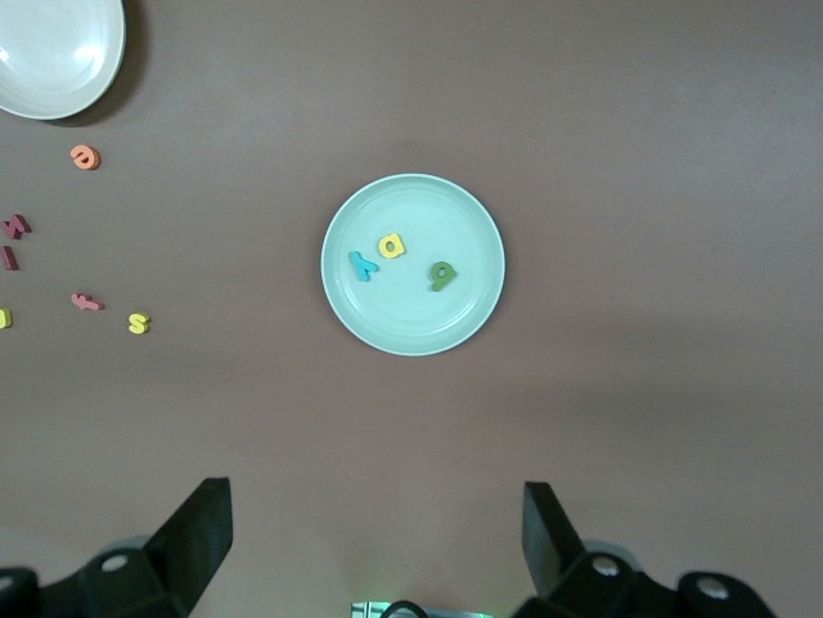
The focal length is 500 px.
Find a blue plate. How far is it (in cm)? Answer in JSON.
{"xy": [381, 295], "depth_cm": 57.0}
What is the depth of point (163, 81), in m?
0.532
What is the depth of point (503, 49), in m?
0.506
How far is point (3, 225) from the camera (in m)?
0.576
